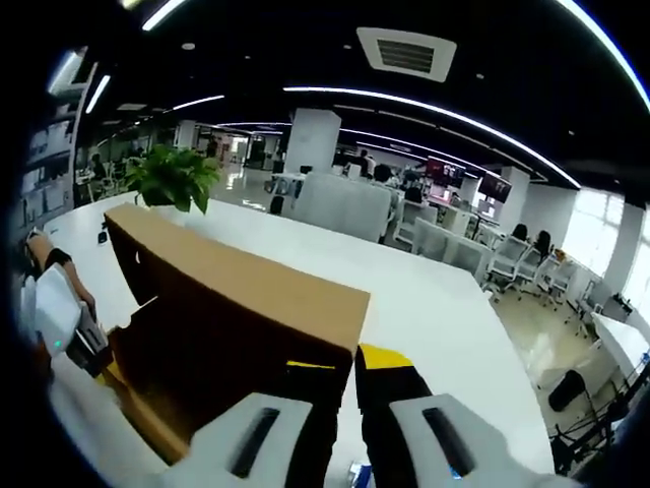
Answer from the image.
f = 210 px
1. Need depth of pixel (384, 108) from the camera.
I'd say 4043 millimetres.
2. Determine whether pixel (277, 258) is positioned at a distance of less than 940 millimetres from the camera. Write 1 for yes and 0 for no.
1
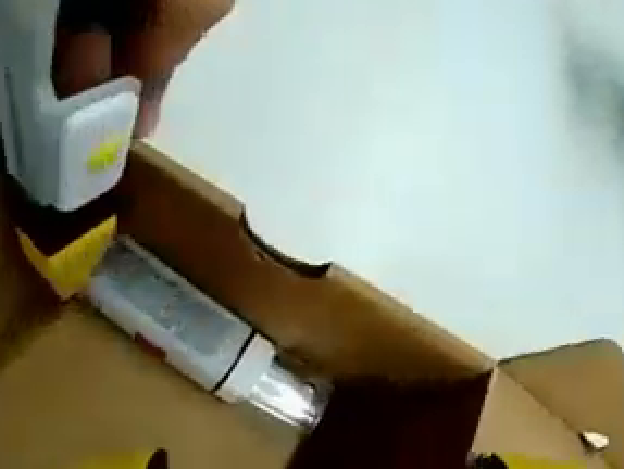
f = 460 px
3. Need depth of pixel (214, 424) from the camera.
I'd say 177 millimetres.
4. Determine whether pixel (546, 309) is positioned at a distance of less than 100 millimetres from the camera. Write 1 for yes and 0 for no.
0
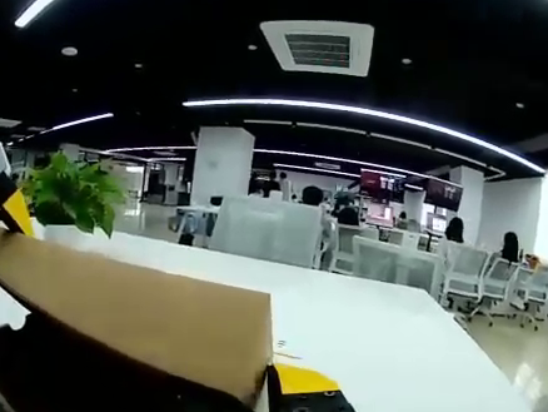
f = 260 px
5. Need depth of pixel (323, 124) from the camera.
I'd say 4814 millimetres.
6. Determine whether pixel (239, 249) is positioned at a distance of less than 600 millimetres from the camera. Write 1 for yes and 0 for no.
0
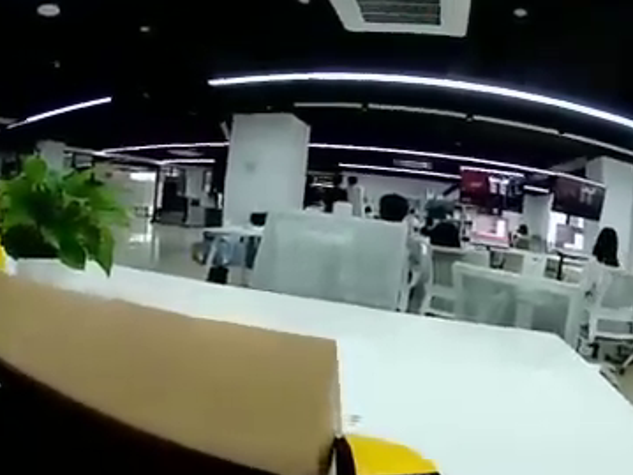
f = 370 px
7. Need depth of pixel (96, 200) from the camera.
I'd say 673 millimetres.
8. Determine whether pixel (431, 55) is positioned at a distance of less than 2000 millimetres from the camera. Write 1 for yes and 0 for no.
0
